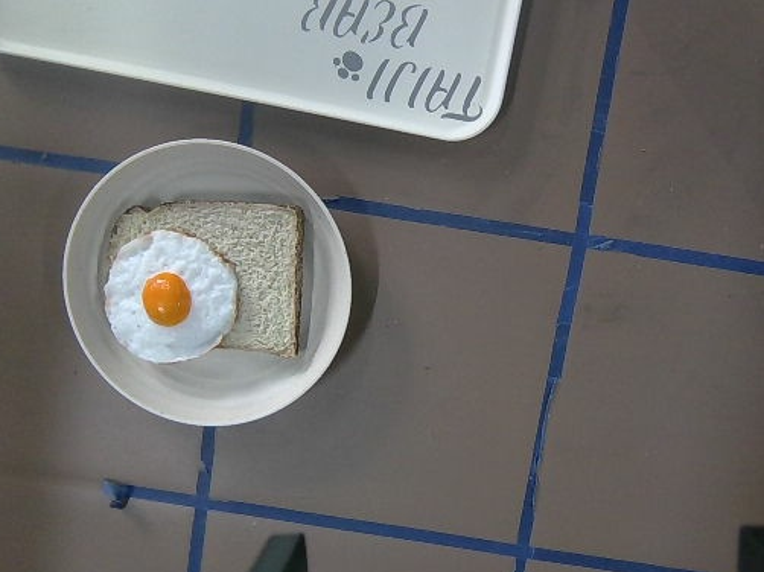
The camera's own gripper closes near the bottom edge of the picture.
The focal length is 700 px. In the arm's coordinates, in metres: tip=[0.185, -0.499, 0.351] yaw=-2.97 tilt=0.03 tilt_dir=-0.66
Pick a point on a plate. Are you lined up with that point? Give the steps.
Plate: at (224, 388)
Spot straight below the gripper: (492, 334)
Gap right in the picture ≈ -0.196 m
Gap up in the picture ≈ -0.036 m
Picture right, in the arm's axes = (cos(yaw), sin(yaw)) = (cos(-2.97), sin(-2.97)) = (-0.985, -0.171)
Picture up, in the arm's axes = (-sin(yaw), cos(yaw)) = (0.171, -0.985)
Move = gap right · picture right + gap up · picture up = -0.196 · (-0.985, -0.171) + (-0.036) · (0.171, -0.985) = (0.187, 0.069) m
New position = tip + move = (0.185, -0.499) + (0.187, 0.069) = (0.372, -0.430) m
Length of the move = √(0.187² + 0.069²) = 0.199 m
Lined up (within 0.02 m)? 0.199 ≥ 0.02, so no
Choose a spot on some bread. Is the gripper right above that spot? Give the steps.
Bread: at (257, 236)
Spot straight below the gripper: (492, 334)
Gap right in the picture ≈ -0.162 m
Gap up in the picture ≈ 0.074 m
Picture right, in the arm's axes = (cos(yaw), sin(yaw)) = (cos(-2.97), sin(-2.97)) = (-0.985, -0.171)
Picture up, in the arm's axes = (-sin(yaw), cos(yaw)) = (0.171, -0.985)
Move = gap right · picture right + gap up · picture up = -0.162 · (-0.985, -0.171) + 0.074 · (0.171, -0.985) = (0.172, -0.045) m
New position = tip + move = (0.185, -0.499) + (0.172, -0.045) = (0.357, -0.544) m
Length of the move = √(0.172² + (-0.045)²) = 0.178 m
Lined up (within 0.02 m)? 0.178 ≥ 0.02, so no
